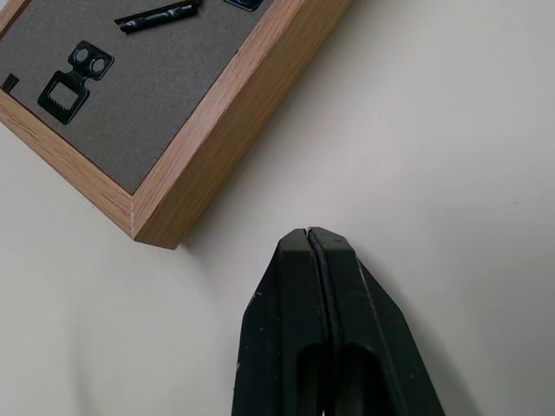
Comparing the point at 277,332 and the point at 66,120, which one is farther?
the point at 66,120

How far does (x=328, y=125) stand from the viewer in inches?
4.39

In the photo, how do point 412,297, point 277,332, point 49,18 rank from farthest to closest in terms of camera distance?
point 49,18
point 412,297
point 277,332

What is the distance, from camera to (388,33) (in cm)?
11.3

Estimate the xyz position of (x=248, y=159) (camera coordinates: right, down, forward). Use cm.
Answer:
(-0.8, -1.7, 11.7)

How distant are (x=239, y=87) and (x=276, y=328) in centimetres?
6.5

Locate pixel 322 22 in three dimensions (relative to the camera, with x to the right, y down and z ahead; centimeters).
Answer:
(1.5, -5.8, 10.7)

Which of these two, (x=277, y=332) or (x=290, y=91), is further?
(x=290, y=91)

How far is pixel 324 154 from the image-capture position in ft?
0.359

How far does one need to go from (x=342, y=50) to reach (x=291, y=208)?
0.188 ft

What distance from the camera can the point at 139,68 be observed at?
0.362 ft

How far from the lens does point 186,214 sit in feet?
0.348

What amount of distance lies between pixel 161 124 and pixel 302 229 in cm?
5.2

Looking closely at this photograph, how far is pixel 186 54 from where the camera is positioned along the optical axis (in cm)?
10.6

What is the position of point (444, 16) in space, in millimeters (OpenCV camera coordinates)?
(55, -62, 109)

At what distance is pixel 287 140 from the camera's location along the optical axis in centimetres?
11.5

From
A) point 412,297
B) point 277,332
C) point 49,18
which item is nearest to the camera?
point 277,332

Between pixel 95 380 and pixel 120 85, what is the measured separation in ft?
0.327

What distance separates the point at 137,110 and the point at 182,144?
22mm

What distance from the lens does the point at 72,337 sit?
12.1cm

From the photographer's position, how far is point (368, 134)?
0.107 m

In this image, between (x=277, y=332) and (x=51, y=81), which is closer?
(x=277, y=332)

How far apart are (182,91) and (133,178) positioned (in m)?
0.030
